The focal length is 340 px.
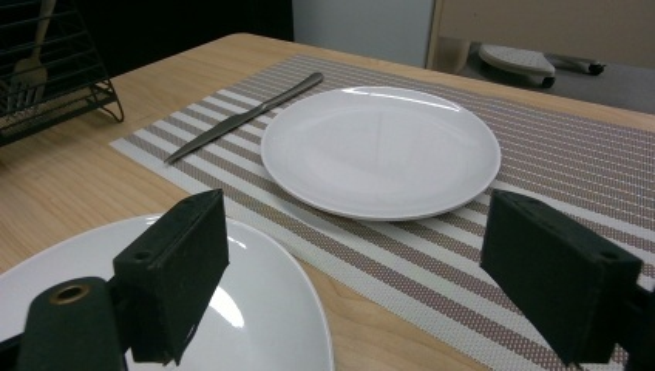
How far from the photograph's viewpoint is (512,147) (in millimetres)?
305

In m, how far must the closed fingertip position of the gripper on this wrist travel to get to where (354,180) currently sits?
0.161

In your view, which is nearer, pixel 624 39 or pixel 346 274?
pixel 346 274

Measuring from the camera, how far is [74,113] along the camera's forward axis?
0.322m

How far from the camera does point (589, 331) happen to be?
6.5 centimetres

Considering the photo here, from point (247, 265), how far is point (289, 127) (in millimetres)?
163

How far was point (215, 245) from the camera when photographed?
8.6cm

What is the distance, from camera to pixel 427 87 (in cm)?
40.6

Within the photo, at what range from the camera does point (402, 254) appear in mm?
218

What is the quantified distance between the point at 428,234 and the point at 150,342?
19.5 centimetres

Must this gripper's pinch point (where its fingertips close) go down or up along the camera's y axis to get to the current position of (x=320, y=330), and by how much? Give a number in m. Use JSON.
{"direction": "down", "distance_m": 0.061}

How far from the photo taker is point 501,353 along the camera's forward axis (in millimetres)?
169

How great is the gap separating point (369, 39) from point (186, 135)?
1391mm

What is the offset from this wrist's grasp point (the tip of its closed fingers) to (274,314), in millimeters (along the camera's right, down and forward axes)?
(-36, 62, 65)

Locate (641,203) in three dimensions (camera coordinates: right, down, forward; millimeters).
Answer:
(232, 13, 245)

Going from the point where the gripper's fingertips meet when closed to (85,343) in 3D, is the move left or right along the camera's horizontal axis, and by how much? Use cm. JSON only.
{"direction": "left", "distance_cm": 4.3}

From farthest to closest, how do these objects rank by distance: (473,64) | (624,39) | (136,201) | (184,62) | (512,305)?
(473,64), (624,39), (184,62), (136,201), (512,305)

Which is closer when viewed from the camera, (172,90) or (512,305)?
(512,305)

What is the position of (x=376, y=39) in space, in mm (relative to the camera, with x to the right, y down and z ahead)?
(227, -664, 1524)

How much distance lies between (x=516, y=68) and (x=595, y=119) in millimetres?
1576

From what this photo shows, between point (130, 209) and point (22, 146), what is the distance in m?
0.185

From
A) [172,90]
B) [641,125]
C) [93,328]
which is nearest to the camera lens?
[93,328]

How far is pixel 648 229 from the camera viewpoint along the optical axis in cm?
22.5

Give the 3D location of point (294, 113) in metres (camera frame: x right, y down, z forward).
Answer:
(-0.032, -0.072, 0.336)

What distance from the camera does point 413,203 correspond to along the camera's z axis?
241 mm

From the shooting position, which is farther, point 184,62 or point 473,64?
point 473,64

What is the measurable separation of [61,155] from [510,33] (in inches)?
56.07
